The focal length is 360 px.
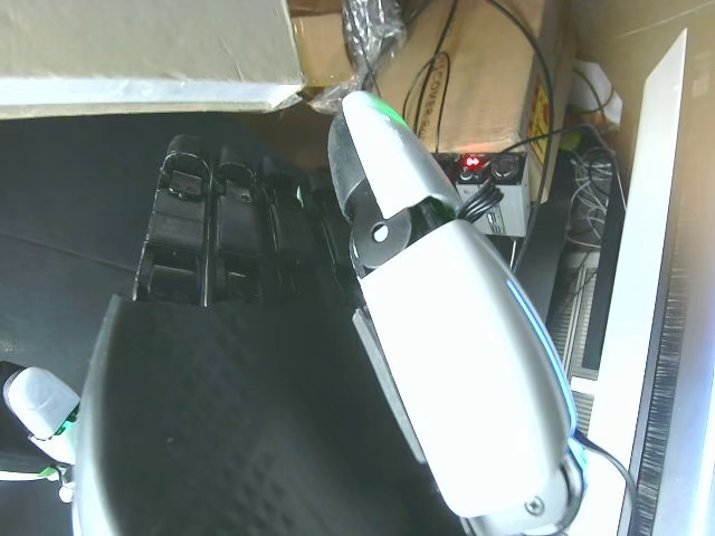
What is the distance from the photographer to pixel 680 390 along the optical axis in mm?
373

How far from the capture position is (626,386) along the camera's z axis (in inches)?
17.17

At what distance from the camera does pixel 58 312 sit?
0.426m

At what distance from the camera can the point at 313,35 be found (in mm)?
611

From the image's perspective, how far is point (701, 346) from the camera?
1.197 ft

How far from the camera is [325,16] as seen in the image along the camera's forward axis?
59.9 centimetres

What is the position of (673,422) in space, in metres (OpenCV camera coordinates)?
(0.348, 0.149, 0.372)

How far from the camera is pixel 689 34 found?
1.393 feet

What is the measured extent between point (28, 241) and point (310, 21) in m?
0.546

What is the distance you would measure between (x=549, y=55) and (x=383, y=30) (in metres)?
0.287

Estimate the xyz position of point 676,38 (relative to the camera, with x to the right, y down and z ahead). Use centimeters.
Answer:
(43.6, -34.4, 44.9)

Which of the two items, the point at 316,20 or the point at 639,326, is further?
the point at 316,20

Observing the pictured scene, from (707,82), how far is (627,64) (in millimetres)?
174

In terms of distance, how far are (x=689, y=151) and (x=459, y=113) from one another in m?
0.287

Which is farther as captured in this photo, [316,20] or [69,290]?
[316,20]

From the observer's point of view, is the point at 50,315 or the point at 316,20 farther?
the point at 316,20

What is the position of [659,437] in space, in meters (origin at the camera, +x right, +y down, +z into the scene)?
(0.339, 0.168, 0.379)

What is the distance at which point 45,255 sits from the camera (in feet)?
1.355

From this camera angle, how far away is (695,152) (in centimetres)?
40.1

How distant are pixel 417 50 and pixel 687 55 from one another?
0.376 m

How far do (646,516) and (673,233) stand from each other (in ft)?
1.069
